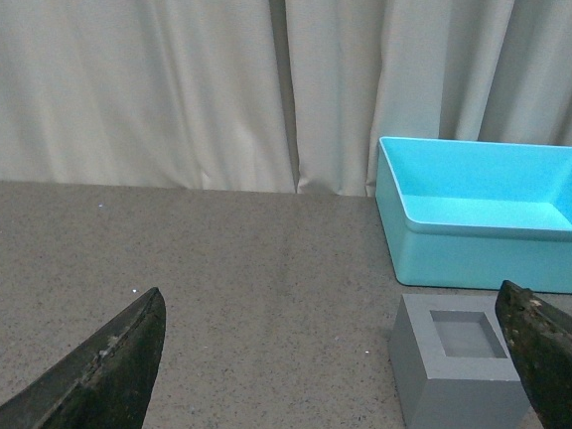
I'd like to know the distance between the surface at [62, 79] and the surface at [172, 91]. Report lengths in centimeters. Format: JSON
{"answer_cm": 16.4}
Distance from camera: which is greater, the surface at [362, 209] or the surface at [3, 321]? Format: JSON
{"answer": "surface at [362, 209]"}
i need the depth for the surface at [16, 252]
Report lengths in centimeters. Format: JSON
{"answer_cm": 52.8}
Work out how far the surface at [172, 91] is from the camera's viewpoint. Report lengths in centimeters. Format: JSON
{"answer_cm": 60.3}
From this vantage point, how far off is the surface at [62, 79] in centimeters? Format: JSON
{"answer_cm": 59.4}
What distance separates the surface at [269, 47] from the camera in centimeters? Format: JSON
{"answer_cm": 55.0}
From the camera, how far is the surface at [512, 329] in centimeters? Format: JSON
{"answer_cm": 9.2}
what's the real distance the surface at [269, 47] to the surface at [362, 209]
Report lengths in centimeters. Format: JSON
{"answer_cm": 28.2}
